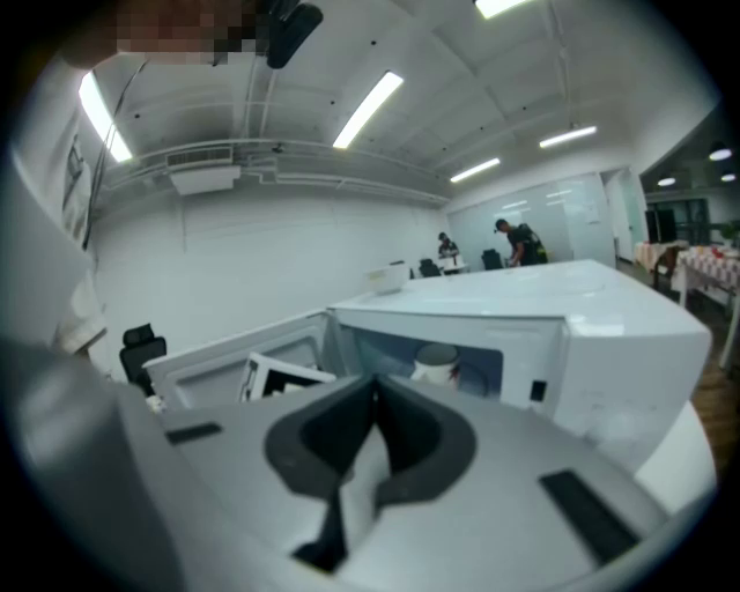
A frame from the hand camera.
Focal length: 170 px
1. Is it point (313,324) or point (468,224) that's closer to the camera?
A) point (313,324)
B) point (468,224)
A) point (313,324)
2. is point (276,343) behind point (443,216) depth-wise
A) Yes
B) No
B) No
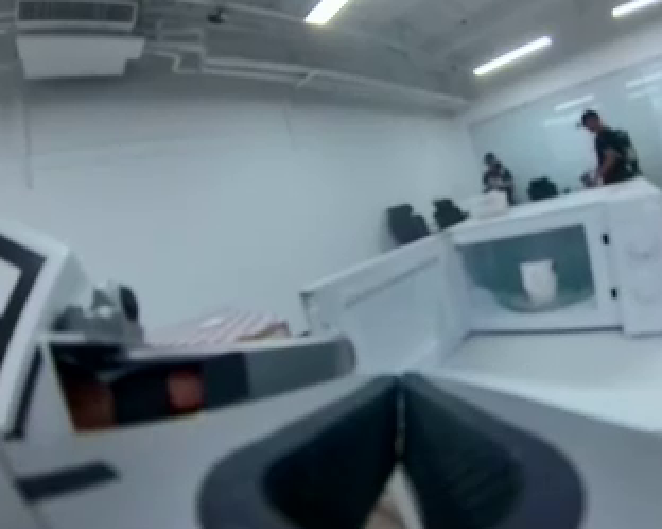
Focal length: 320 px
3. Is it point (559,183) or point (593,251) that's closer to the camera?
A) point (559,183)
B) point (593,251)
B) point (593,251)
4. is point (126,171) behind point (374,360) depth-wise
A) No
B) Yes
B) Yes
